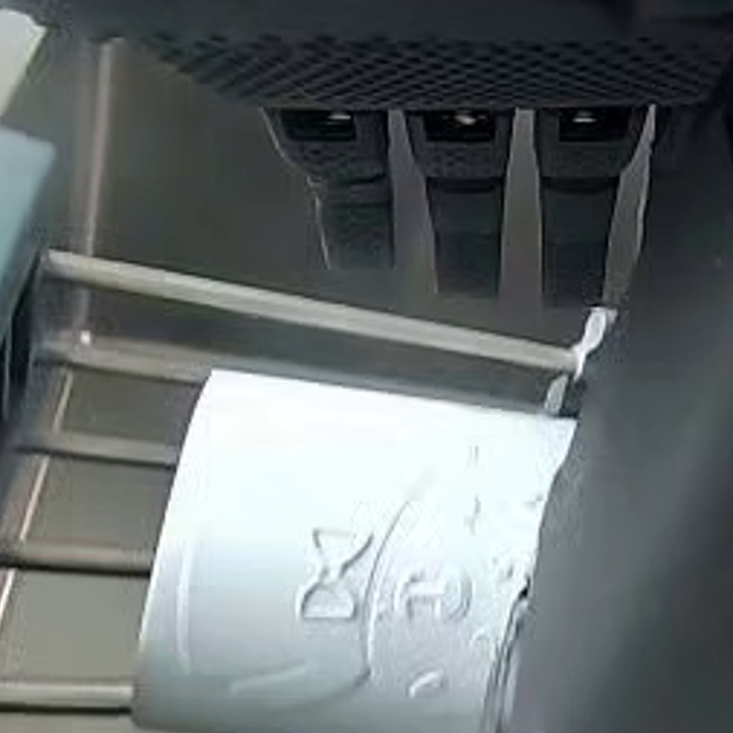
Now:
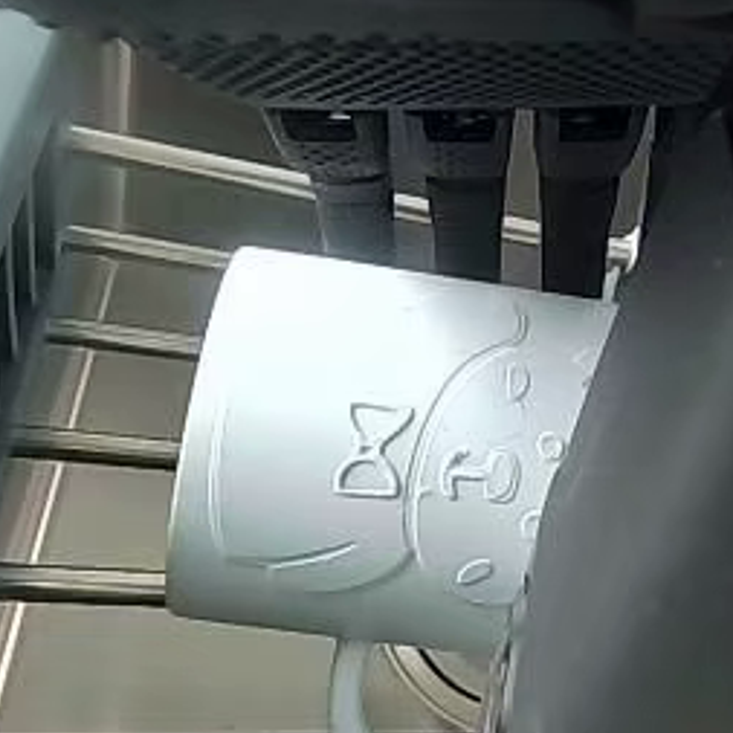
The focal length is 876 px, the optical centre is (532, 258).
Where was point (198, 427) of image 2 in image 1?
[169, 557]
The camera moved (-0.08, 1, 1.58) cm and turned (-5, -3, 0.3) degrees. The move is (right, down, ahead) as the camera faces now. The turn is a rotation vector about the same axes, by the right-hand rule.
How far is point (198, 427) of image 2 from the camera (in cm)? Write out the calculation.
In image 1: (169, 557)
Lens distortion: small
With the camera's turn undone = (169, 557) rotated by (5, 3, -0.3) degrees = (231, 471)
Shift in y = 471 - 427 = 44 px
Pixels from centre = 471 - 258 = 213 px
Depth = (focal length * move down - pixels from centre * move ahead) / shift = (876 * 1 - 213 * 1.58) / 44 = (876 - 336.54) / 44 = 539.46 / 44 = 12.3 cm
